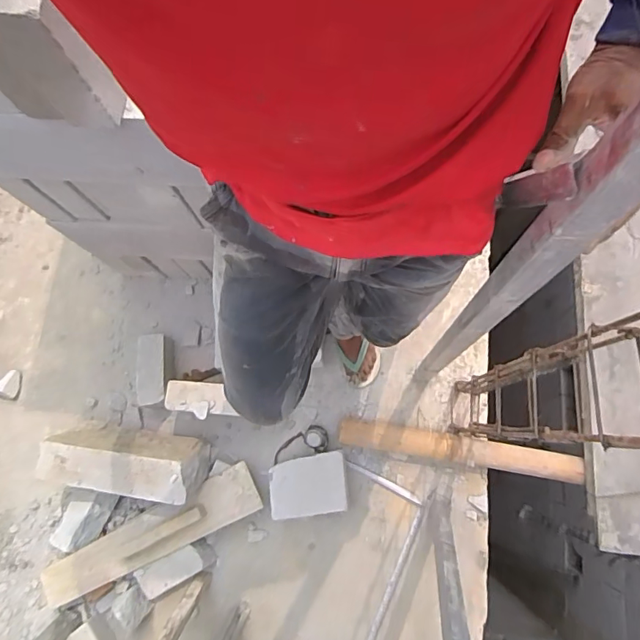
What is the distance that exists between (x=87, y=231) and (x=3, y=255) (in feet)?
1.782

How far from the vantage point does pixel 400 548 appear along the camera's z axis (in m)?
1.220

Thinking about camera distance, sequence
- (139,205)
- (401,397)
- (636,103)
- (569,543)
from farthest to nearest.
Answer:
(569,543), (401,397), (139,205), (636,103)

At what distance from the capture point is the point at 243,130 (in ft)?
1.148

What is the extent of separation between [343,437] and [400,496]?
0.217m

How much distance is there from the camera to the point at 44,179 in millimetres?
922

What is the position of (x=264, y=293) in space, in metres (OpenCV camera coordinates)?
(-0.073, -0.036, 0.637)

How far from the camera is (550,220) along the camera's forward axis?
0.397 meters

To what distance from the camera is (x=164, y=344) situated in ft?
4.382

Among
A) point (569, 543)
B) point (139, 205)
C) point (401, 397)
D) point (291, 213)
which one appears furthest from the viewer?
point (569, 543)

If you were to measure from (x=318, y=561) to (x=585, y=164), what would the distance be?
1161 mm

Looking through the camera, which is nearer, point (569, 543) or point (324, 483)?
point (324, 483)

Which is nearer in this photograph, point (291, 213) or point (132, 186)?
point (291, 213)

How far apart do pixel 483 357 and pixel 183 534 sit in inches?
35.10

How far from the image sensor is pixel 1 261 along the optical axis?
1.482 meters

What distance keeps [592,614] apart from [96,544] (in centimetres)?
198.3

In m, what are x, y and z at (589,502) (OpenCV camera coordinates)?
(0.628, 0.425, 1.127)

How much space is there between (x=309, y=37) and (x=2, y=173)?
0.856 m

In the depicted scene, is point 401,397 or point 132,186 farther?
point 401,397

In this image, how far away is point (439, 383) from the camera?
1.327 metres

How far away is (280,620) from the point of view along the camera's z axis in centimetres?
120.1

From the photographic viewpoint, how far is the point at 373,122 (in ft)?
1.066

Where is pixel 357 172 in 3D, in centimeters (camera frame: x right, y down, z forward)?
(2.9, -11.5, 37.5)
